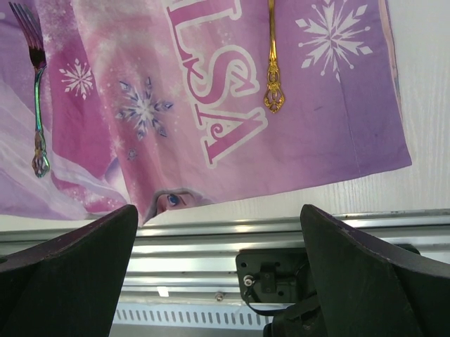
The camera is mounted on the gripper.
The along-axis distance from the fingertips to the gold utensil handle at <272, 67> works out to 16.9 cm.
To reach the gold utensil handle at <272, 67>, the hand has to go right.
